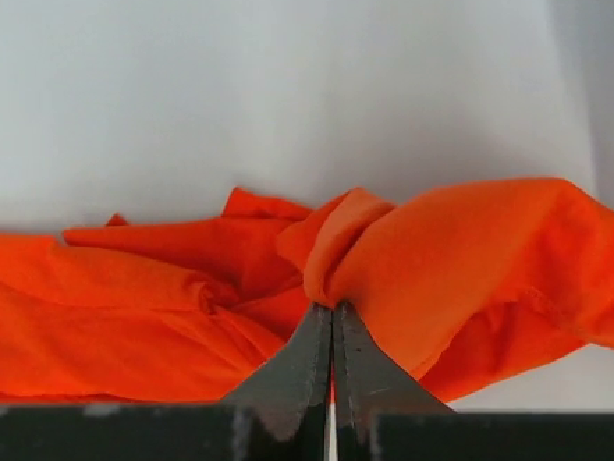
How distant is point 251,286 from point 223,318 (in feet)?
0.093

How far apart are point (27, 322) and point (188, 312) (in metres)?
0.109

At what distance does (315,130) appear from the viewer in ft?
1.169

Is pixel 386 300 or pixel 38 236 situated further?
pixel 38 236

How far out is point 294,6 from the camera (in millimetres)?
362

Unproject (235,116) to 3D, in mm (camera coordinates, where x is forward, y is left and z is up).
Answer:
(361, 46, 74)

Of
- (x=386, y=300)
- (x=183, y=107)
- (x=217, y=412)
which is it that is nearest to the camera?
(x=217, y=412)

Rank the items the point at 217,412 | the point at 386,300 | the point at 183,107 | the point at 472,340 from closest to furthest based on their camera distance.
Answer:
1. the point at 217,412
2. the point at 386,300
3. the point at 472,340
4. the point at 183,107

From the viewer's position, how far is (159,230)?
34.6 cm

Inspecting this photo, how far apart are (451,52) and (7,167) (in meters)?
0.303

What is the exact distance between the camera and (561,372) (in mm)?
335

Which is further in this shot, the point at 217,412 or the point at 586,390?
the point at 586,390

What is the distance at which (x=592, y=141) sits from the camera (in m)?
0.340

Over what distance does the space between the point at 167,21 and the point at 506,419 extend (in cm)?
38.2

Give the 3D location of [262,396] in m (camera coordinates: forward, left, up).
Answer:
(0.082, 0.007, -0.025)

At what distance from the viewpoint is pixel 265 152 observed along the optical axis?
0.358 metres

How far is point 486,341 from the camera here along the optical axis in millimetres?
320

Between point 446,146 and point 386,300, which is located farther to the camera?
point 446,146

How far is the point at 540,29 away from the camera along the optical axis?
34.7 cm

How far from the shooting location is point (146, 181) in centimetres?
36.4

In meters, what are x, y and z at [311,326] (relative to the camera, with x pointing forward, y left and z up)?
(0.120, -0.001, -0.021)

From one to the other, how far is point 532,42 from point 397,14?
89 millimetres

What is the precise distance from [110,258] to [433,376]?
0.208 metres
